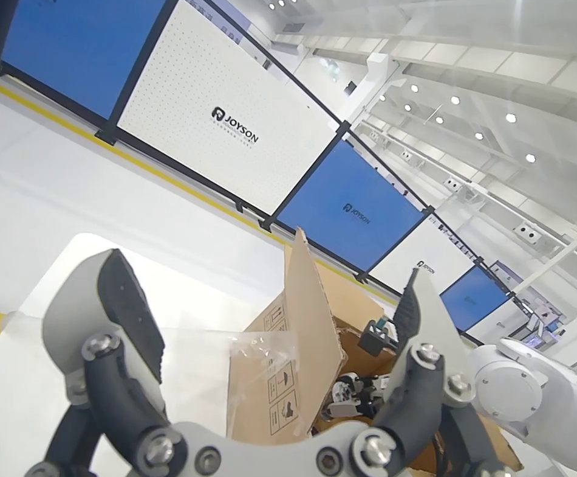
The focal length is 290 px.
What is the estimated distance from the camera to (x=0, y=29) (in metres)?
0.324

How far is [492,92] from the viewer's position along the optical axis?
7689 millimetres

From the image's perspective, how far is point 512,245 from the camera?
7.199m

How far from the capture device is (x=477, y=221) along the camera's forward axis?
7696mm

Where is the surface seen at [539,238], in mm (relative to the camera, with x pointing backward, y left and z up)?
(-6985, -5952, 12)

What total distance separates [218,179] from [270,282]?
0.998 meters

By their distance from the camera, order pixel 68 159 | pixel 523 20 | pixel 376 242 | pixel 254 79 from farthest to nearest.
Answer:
pixel 523 20 → pixel 376 242 → pixel 254 79 → pixel 68 159

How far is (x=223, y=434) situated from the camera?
38.0cm

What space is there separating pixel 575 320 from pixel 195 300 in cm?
760.1

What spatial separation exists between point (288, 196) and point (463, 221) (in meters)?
6.863

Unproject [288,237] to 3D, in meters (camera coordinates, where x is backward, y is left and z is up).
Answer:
(-2.967, 0.001, 0.008)

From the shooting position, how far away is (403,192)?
3011mm

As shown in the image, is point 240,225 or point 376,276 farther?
point 376,276

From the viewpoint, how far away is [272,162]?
8.138ft

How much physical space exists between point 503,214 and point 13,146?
30.053 feet

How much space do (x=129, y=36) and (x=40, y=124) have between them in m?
0.778

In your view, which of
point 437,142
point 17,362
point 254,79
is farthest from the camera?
point 437,142

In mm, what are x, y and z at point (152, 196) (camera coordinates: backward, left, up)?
(-1882, 907, 281)

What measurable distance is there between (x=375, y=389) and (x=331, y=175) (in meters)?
2.402

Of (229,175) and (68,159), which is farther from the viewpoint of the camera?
(229,175)

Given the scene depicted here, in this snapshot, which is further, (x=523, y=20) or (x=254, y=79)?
(x=523, y=20)

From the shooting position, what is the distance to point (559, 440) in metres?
0.310

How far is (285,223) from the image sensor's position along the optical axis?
9.349 feet
